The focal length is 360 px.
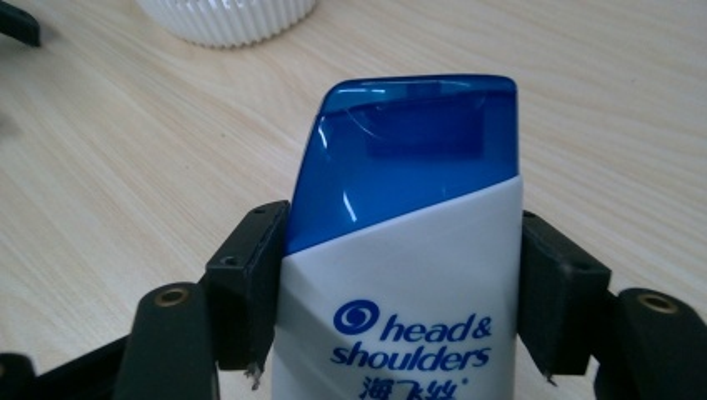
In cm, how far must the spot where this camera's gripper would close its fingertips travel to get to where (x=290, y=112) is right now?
13.9

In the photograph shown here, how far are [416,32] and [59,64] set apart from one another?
0.845ft

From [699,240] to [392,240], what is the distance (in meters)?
0.191

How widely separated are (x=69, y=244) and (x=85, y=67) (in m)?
0.139

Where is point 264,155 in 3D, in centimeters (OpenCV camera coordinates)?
(-5.2, -2.6, 21.4)

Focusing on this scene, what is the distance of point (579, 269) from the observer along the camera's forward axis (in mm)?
67

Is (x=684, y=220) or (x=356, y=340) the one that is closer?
(x=356, y=340)

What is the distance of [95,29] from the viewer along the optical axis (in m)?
0.275

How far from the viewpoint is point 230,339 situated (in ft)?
0.233

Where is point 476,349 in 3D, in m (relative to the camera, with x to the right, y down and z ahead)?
(0.026, 0.032, 0.077)

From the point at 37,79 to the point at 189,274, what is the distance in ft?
0.654

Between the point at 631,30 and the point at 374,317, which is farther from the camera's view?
the point at 631,30

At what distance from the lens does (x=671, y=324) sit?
0.190ft

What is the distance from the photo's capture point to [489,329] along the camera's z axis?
0.078 metres

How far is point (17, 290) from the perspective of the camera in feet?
0.604

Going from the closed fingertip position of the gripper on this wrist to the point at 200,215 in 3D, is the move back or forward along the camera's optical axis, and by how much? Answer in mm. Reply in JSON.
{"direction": "forward", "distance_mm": 86}

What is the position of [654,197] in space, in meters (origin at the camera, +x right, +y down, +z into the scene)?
(0.158, -0.001, 0.189)

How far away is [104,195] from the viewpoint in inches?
8.17

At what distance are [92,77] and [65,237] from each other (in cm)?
12.3

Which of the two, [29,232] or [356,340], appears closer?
[356,340]

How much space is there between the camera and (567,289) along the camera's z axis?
0.068 m

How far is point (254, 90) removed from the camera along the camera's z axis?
237mm

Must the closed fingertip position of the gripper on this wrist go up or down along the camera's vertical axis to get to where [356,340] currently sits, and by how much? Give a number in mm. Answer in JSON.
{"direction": "down", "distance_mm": 24}

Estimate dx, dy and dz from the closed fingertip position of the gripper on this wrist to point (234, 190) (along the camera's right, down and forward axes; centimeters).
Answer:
(-7.6, -1.2, 9.2)

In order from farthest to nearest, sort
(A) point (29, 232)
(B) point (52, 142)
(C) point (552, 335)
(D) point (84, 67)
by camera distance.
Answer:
(D) point (84, 67) > (B) point (52, 142) > (A) point (29, 232) > (C) point (552, 335)

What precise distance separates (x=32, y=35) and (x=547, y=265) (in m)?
0.355

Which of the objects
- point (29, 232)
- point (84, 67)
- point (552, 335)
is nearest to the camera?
point (552, 335)
